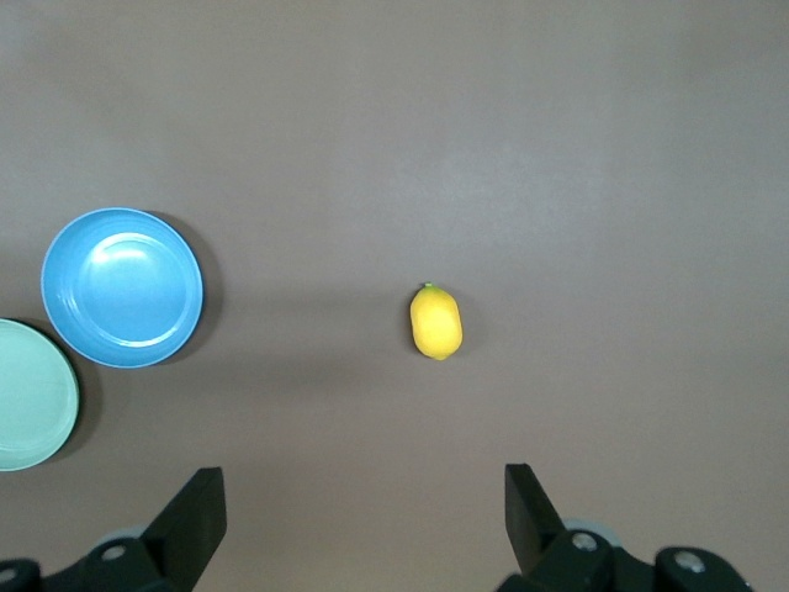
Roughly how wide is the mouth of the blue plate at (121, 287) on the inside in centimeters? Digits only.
18.3

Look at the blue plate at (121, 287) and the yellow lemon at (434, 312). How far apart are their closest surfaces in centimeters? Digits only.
25.7

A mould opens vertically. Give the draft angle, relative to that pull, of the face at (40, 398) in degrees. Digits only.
89

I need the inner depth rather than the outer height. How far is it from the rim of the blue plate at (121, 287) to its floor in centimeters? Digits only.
1.7

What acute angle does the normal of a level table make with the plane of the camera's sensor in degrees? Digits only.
83

